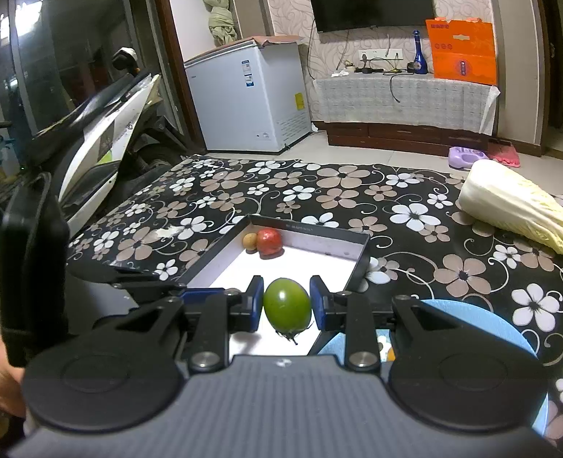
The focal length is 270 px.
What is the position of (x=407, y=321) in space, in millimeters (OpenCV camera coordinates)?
(37, 27, 70)

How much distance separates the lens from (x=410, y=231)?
33.3cm

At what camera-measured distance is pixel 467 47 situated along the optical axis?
0.948m

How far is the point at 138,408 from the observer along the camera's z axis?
0.123 ft

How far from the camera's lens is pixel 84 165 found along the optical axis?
34.22 inches

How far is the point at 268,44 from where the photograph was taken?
1.504m

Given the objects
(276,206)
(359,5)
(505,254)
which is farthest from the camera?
(359,5)

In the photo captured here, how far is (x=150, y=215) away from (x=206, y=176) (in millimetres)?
178

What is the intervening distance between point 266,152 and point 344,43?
3.553 ft

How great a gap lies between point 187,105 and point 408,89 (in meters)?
1.754

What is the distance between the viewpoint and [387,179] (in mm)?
458

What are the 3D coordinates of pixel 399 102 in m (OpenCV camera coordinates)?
(0.721, -0.765, 1.405)

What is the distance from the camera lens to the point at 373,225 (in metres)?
0.362

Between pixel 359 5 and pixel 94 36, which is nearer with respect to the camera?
pixel 359 5

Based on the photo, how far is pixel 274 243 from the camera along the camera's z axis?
33.3 cm

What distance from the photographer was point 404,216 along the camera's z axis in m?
0.360

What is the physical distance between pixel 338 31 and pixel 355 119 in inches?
31.05

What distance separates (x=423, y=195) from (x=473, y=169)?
0.109m

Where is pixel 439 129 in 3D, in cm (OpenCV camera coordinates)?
(96.0, -59.6, 135.1)

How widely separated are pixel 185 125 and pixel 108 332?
8.214ft

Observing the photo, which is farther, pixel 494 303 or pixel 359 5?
pixel 359 5

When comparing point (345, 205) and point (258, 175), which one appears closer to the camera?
point (345, 205)

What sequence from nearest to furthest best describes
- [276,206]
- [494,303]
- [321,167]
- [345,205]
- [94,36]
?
[494,303] < [345,205] < [276,206] < [321,167] < [94,36]
